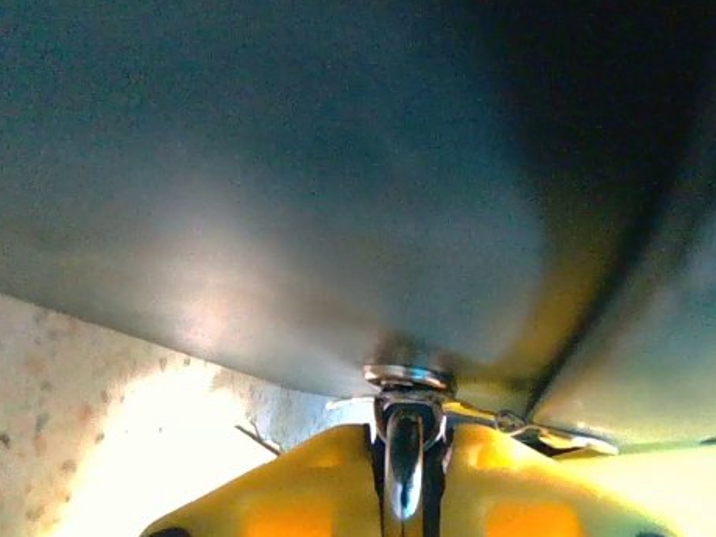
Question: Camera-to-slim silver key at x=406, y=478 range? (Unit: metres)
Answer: about 0.073 m

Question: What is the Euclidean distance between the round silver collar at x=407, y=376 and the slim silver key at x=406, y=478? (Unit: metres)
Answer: about 0.018 m

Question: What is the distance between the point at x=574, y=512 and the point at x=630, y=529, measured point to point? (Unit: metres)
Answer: about 0.006 m

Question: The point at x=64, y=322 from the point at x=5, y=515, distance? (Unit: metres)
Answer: about 0.023 m

